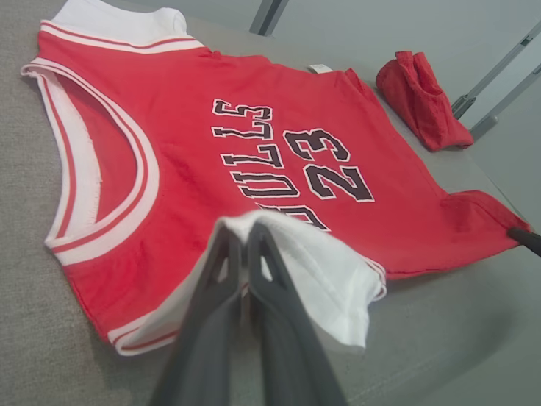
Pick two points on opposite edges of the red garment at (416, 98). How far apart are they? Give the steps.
Real size ≈ 15.1 cm
Opposite edges: (394, 60), (444, 146)
Apparent size = √((444 - 394)² + (146 - 60)²) = 99 px
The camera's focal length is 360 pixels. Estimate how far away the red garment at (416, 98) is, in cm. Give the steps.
Distance from the camera = focal length × real size / apparent size = 360 × 15.1 / 99 = 54.9 cm
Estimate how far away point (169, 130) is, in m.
0.284
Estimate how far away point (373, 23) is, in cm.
96.0
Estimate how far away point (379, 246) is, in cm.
31.9
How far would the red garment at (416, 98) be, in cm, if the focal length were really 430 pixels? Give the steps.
Distance from the camera = focal length × real size / apparent size = 430 × 15.1 / 99 = 65.6 cm
